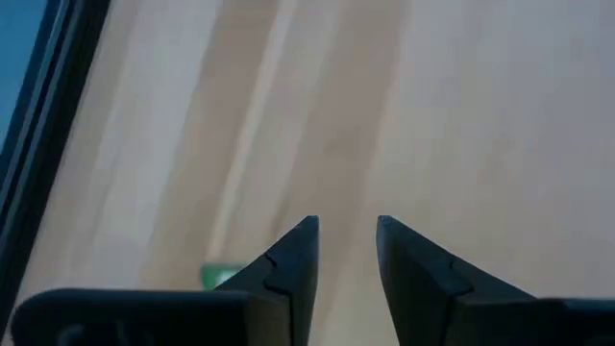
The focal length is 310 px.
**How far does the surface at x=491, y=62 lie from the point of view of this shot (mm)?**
Roughly 201 mm.

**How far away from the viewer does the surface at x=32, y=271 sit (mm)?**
Roughly 232 mm.

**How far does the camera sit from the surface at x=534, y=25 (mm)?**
Roughly 200 mm.

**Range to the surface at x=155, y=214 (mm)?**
Roughly 224 mm.

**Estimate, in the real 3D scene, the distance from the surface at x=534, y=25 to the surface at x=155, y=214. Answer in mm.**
Roughly 288 mm.

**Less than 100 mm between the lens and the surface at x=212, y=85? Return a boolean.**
False

